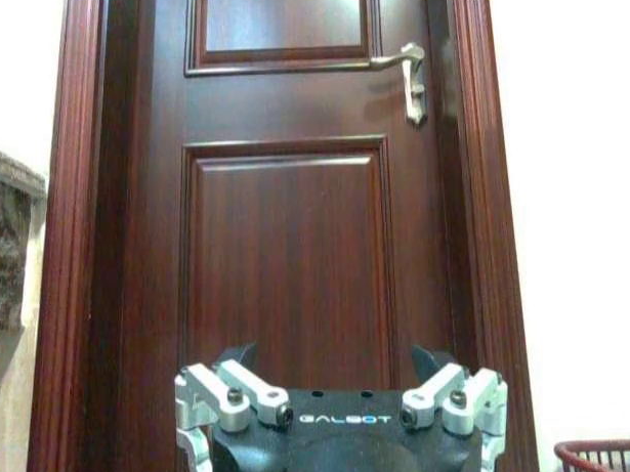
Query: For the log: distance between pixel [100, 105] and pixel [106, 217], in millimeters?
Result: Approx. 158 mm
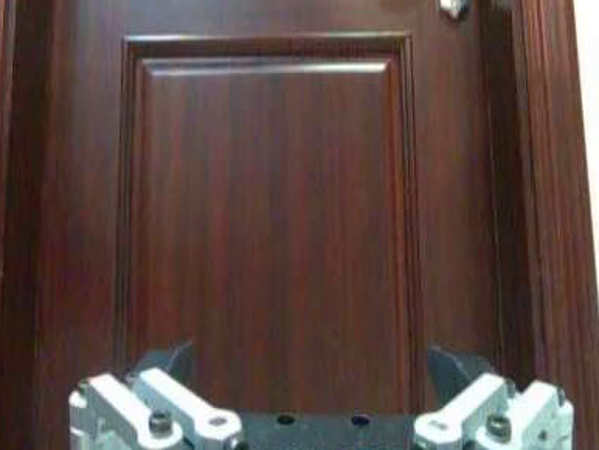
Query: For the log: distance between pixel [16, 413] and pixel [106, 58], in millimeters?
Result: Approx. 394 mm
